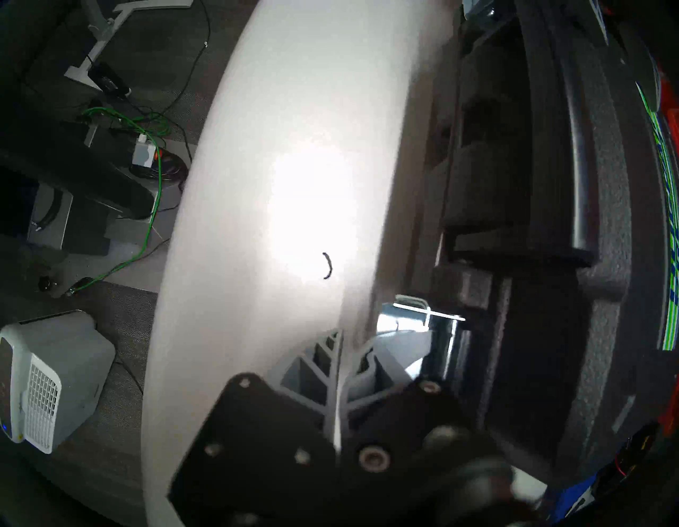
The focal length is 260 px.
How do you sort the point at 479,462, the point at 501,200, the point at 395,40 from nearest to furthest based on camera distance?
the point at 479,462 < the point at 501,200 < the point at 395,40

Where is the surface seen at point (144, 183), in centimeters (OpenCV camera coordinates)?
(-61.4, -25.0, 75.9)

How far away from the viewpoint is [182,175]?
807 mm

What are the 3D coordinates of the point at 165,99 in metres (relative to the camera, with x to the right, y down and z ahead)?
(-0.680, -0.648, 0.900)

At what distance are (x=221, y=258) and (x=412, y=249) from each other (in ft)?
0.366

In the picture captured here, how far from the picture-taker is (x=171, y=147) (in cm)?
85.8

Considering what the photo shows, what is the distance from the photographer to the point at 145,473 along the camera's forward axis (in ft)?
0.394

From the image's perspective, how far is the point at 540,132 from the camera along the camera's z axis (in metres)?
0.065

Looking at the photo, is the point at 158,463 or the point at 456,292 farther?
the point at 158,463

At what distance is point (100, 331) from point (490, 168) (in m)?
1.213

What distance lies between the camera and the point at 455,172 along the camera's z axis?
0.333 ft

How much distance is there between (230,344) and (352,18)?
231 mm

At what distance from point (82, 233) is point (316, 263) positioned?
871mm

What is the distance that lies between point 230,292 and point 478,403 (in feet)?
0.399

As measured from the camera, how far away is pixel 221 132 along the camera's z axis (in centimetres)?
13.8

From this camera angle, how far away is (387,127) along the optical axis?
6.33 inches

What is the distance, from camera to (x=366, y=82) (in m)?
0.159

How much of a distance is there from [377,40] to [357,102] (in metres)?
0.059

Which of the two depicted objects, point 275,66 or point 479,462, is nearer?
point 479,462

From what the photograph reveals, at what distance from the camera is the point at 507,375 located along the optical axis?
72mm

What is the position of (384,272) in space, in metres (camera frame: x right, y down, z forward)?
(0.030, 0.007, 0.156)

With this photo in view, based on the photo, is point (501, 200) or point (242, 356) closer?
point (501, 200)

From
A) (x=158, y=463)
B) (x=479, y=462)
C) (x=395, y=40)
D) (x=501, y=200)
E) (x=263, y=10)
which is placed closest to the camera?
(x=479, y=462)
